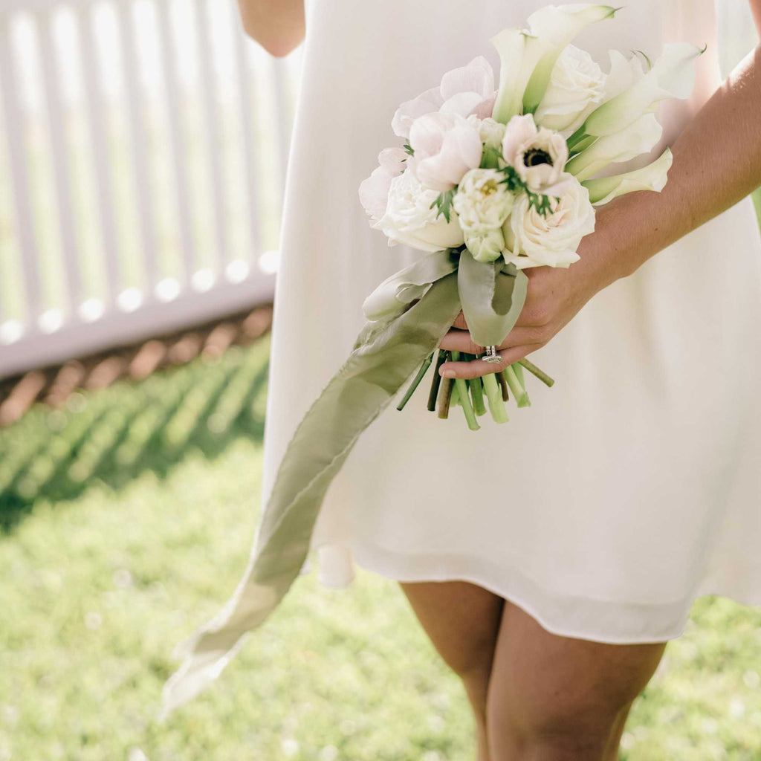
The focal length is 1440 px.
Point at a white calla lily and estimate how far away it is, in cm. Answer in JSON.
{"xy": [537, 54], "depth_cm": 106.6}
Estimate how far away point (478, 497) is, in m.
1.412
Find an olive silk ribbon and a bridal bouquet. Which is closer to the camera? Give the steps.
Olive silk ribbon: pixel (341, 432), depth ~ 126.9 cm
Bridal bouquet: pixel (511, 182), depth ~ 105.9 cm
Depths: 105.9 < 126.9
Closer to the camera: bridal bouquet
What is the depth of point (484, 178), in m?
1.060
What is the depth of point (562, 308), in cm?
117.1
